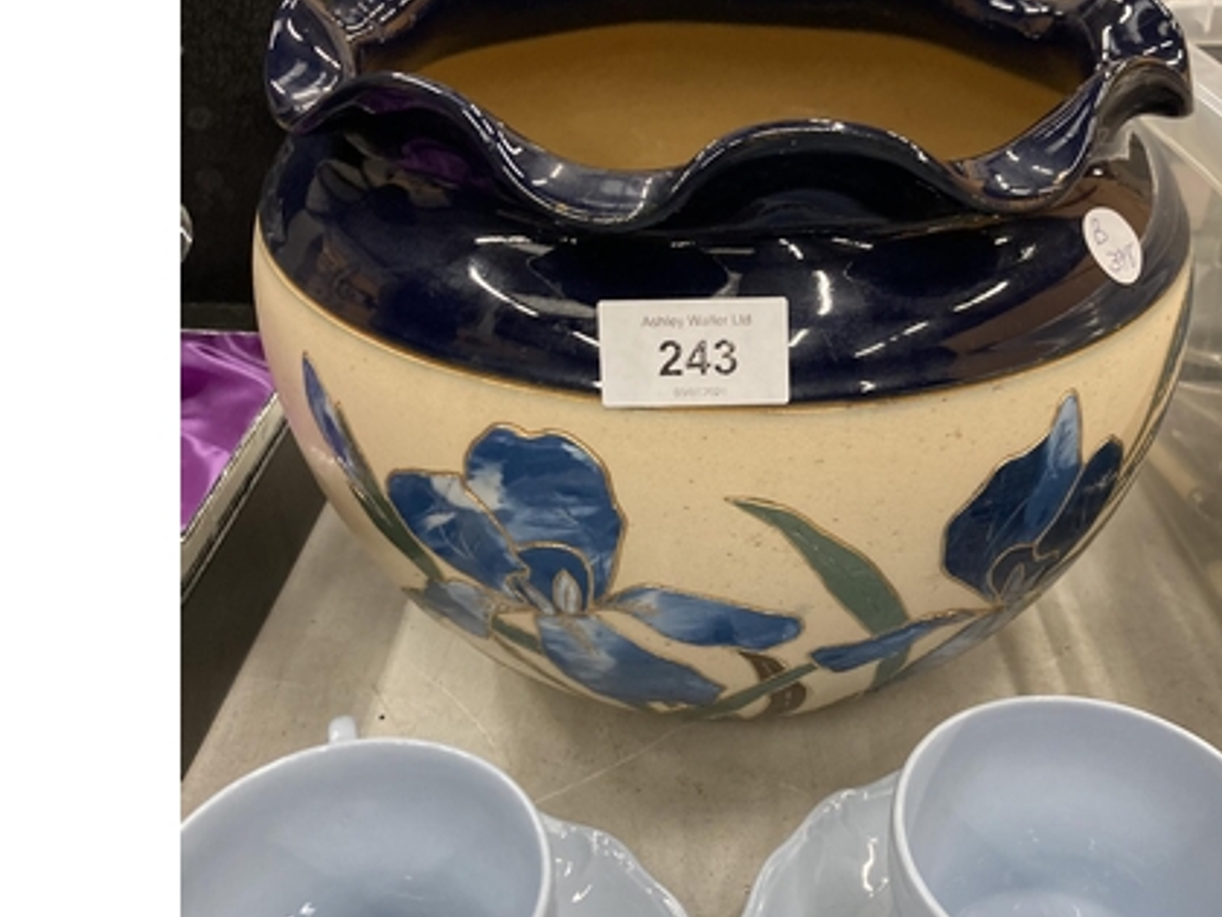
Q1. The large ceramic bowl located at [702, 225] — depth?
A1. Somewhere near 51.1 cm.

